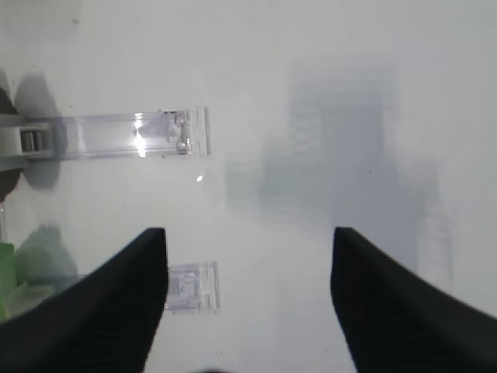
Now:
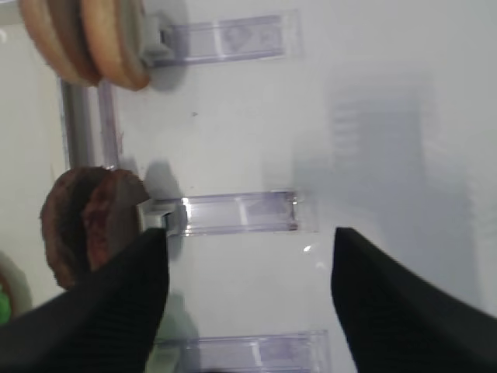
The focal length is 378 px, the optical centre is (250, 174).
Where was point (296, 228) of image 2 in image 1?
[185, 152]
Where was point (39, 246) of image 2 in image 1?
out of view
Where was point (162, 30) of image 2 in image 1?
out of view
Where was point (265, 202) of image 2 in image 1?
[153, 123]
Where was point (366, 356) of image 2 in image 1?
on the gripper
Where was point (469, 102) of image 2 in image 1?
[365, 22]
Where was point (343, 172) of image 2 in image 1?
[237, 94]
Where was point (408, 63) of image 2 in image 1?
out of view
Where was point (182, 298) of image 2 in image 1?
[59, 231]
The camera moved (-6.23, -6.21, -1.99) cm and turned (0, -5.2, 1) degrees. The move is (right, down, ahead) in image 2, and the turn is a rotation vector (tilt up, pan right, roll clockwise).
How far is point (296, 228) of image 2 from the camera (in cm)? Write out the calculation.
Same point in image 1: (185, 152)
Lens distortion: small
Without the rotation = (185, 152) rotated by (0, 5.2, -1) degrees = (220, 153)
Disparity in x = 220 - 296 = -76 px
Pixels from centre = 220 - 250 = -30 px
Depth = (focal length × move right - pixels from centre × move ahead) / disparity = (378 × (-6.23) - (-30) × (-1.99)) / (-76) = (-2354.94 - 59.7) / (-76) = -2414.64 / (-76) = 31.8 cm
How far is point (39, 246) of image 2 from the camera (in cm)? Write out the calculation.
Same point in image 1: out of view, so can't triangulate
Depth by eye ≈ 33.7 cm
